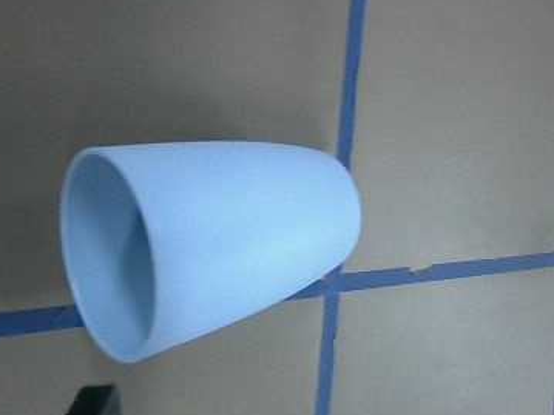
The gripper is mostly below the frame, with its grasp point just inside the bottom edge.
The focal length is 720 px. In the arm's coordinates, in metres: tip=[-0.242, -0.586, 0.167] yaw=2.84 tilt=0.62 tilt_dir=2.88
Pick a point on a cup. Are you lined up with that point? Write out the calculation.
Cup: at (187, 236)
Going straight down, the gripper lands at: (167, 307)
Gap right in the image ≈ 0.009 m
Gap up in the image ≈ 0.023 m
Image right, in the arm's axes = (cos(yaw), sin(yaw)) = (cos(2.84), sin(2.84)) = (-0.955, 0.297)
Image up, in the arm's axes = (-sin(yaw), cos(yaw)) = (-0.297, -0.955)
Move = gap right * image right + gap up * image up = 0.009 * (-0.955, 0.297) + 0.023 * (-0.297, -0.955) = (-0.015, -0.019) m
Goal = tip + move = (-0.242, -0.586) + (-0.015, -0.019) = (-0.257, -0.605) m
Length of the move = sqrt((-0.015)^2 + (-0.019)^2) = 0.024 m
Lined up (within 0.02 m)? 0.024 >= 0.02, so no
